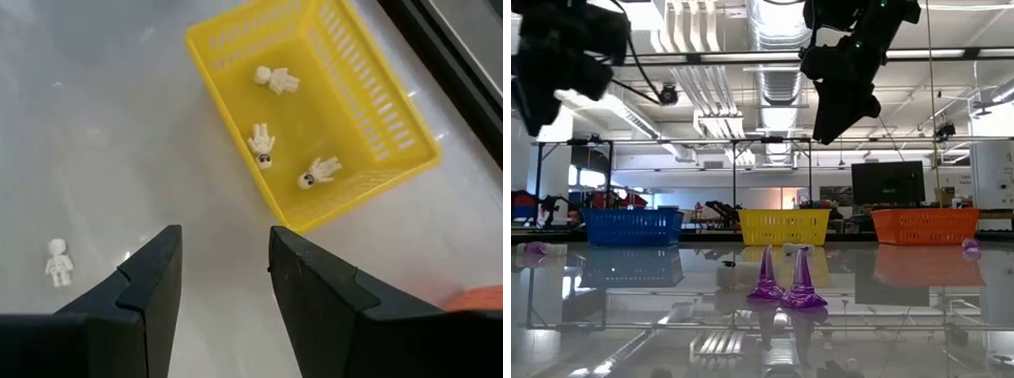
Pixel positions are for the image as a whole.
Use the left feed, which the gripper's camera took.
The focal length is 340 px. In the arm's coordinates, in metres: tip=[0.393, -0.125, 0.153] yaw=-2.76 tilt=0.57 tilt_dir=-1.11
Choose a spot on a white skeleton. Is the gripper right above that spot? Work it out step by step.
White skeleton: pixel (58, 260)
Where the gripper would land: (226, 253)
Gap right in the image ≈ -0.123 m
Gap up in the image ≈ -0.006 m
Image right, in the arm's axes = (cos(yaw), sin(yaw)) = (cos(-2.76), sin(-2.76)) = (-0.928, -0.372)
Image up, in the arm's axes = (-sin(yaw), cos(yaw)) = (0.372, -0.928)
Move = gap right * image right + gap up * image up = -0.123 * (-0.928, -0.372) + (-0.006) * (0.372, -0.928) = (0.112, 0.051) m
New position = tip + move = (0.393, -0.125) + (0.112, 0.051) = (0.505, -0.074) m
Length of the move = sqrt(0.112^2 + 0.051^2) = 0.123 m
Lined up (within 0.02 m)? 0.123 >= 0.02, so no
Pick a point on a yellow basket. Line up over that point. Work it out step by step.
Yellow basket: pixel (345, 100)
Where the gripper would land: (226, 253)
Gap right in the image ≈ 0.094 m
Gap up in the image ≈ 0.116 m
Image right, in the arm's axes = (cos(yaw), sin(yaw)) = (cos(-2.76), sin(-2.76)) = (-0.928, -0.372)
Image up, in the arm's axes = (-sin(yaw), cos(yaw)) = (0.372, -0.928)
Move = gap right * image right + gap up * image up = 0.094 * (-0.928, -0.372) + 0.116 * (0.372, -0.928) = (-0.044, -0.143) m
New position = tip + move = (0.393, -0.125) + (-0.044, -0.143) = (0.349, -0.268) m
Length of the move = sqrt((-0.044)^2 + (-0.143)^2) = 0.150 m
Lined up before moving (within 0.02 m)? 0.150 >= 0.02, so no
